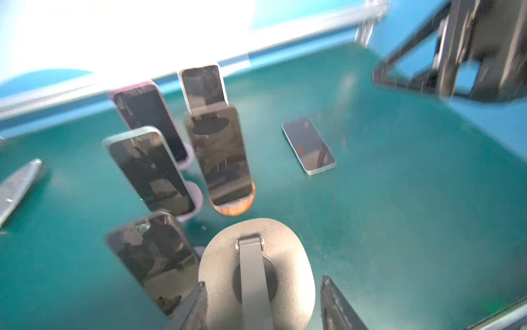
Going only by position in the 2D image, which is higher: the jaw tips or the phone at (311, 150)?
the phone at (311, 150)
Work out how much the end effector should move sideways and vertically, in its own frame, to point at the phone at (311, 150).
right: 120 mm; down: 34 mm
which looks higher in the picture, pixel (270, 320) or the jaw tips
the jaw tips
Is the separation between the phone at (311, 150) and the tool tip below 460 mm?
yep
